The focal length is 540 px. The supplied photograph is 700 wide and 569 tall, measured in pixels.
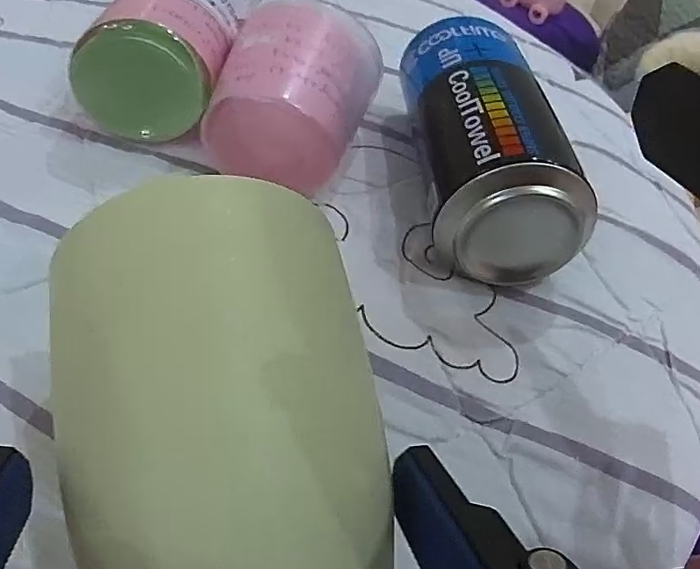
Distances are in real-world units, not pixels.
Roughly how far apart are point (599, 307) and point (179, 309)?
0.188 m

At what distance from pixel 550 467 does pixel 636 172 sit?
20.6cm

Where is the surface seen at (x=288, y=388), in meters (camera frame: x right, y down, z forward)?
(-0.011, 0.019, 0.097)

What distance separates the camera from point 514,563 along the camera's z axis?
75 mm

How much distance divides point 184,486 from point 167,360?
23 mm

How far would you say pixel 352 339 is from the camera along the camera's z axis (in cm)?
11.8

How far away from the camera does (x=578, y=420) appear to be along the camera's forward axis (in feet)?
0.602

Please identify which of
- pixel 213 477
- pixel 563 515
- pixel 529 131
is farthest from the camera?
pixel 529 131

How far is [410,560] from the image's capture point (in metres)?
0.143

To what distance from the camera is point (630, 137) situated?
0.320 m

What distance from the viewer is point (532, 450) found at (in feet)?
0.567

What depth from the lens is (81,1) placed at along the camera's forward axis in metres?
0.320

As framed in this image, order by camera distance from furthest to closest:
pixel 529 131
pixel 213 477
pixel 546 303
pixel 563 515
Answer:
1. pixel 546 303
2. pixel 529 131
3. pixel 563 515
4. pixel 213 477

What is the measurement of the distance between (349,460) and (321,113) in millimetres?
132

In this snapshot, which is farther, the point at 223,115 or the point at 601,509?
the point at 223,115

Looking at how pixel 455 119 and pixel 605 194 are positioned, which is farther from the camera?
pixel 605 194

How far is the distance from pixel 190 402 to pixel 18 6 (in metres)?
0.381

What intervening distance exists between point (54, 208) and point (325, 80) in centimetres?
12.3

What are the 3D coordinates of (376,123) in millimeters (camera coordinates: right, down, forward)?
(16, -81, 269)

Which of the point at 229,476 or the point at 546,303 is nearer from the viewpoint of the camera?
the point at 229,476

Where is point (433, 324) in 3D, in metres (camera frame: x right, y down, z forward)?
(0.031, 0.014, 0.198)

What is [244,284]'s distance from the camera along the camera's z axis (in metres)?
0.103

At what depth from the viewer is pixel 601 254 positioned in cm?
24.0
